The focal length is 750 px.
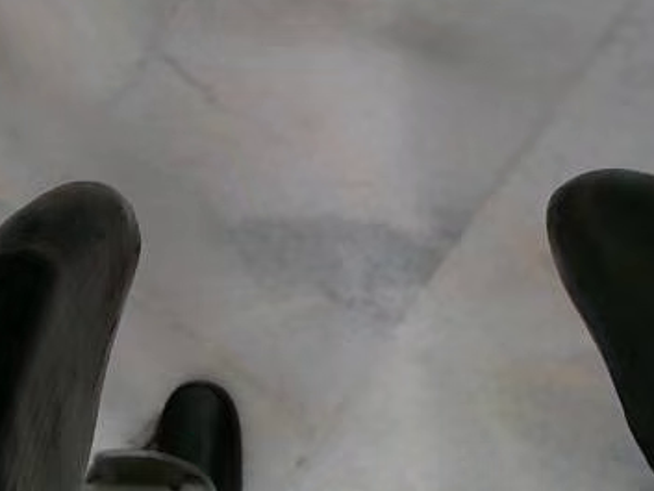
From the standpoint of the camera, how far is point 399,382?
64.6 cm

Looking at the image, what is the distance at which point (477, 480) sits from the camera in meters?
0.644

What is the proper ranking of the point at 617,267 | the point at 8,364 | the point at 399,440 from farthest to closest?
the point at 399,440
the point at 617,267
the point at 8,364

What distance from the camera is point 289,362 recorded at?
64.4cm

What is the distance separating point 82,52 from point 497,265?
408 mm

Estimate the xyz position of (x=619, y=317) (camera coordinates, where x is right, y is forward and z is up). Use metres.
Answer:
(0.033, 0.091, -0.008)

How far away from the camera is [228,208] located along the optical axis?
2.129ft

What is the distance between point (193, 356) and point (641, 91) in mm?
440

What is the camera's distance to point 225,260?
25.47 inches

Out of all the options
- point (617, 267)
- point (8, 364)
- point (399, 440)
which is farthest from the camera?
point (399, 440)

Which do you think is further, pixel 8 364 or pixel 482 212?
pixel 482 212

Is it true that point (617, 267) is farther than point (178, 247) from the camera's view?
No

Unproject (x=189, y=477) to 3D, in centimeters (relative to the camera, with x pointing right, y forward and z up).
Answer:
(-6.6, 36.0, -11.0)

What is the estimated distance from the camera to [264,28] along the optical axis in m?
0.655

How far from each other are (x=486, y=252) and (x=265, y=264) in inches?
7.26

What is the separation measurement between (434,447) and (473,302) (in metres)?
0.122

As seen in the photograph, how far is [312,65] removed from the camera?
65.5 cm

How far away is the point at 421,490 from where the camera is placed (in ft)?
2.107

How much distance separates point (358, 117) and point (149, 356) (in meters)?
0.275

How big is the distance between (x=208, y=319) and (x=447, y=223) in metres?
0.219

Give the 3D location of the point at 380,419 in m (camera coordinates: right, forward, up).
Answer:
(0.042, 0.644, -0.143)

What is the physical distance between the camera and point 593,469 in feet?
2.120

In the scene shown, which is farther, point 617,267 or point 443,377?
point 443,377
